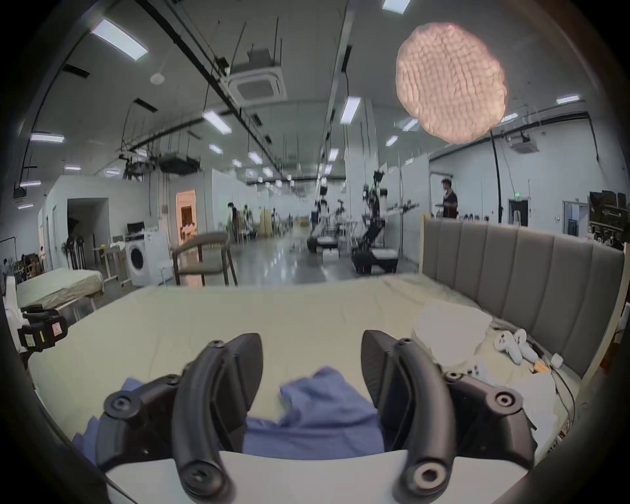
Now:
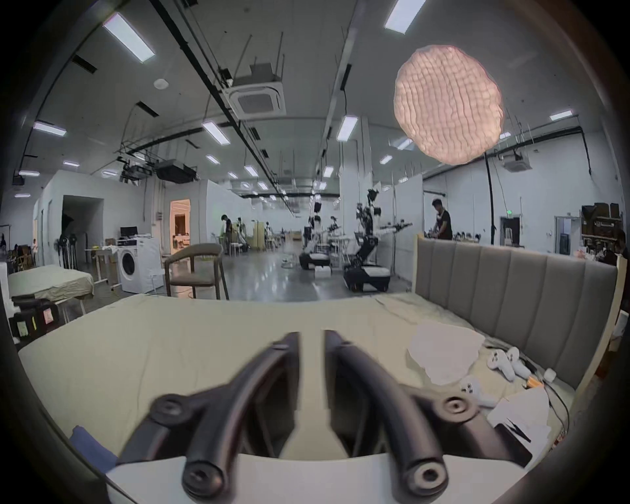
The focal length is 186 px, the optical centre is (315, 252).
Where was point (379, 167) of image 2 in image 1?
[384, 149]
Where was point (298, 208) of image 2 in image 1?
[304, 193]
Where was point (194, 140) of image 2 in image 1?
[195, 131]
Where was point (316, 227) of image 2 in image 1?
[323, 211]
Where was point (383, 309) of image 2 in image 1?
[390, 290]
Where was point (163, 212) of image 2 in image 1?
[169, 205]
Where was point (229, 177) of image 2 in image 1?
[233, 165]
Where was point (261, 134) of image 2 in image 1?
[263, 120]
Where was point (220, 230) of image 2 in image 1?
[227, 219]
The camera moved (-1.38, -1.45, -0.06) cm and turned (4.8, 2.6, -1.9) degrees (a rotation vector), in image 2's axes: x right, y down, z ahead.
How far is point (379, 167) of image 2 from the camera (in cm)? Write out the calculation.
Match in image 1: (384, 149)
Lens distortion: too large to triangulate
Estimated depth ≈ 757.1 cm
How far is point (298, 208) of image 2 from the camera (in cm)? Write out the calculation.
Match in image 1: (304, 193)
Lens distortion: small
Without the rotation = (304, 193) rotated by (-4.8, -2.6, 1.9) degrees = (298, 209)
Parallax in y = 209 − 208 = 1 px, too small to triangulate
Estimated depth ≈ 785.9 cm
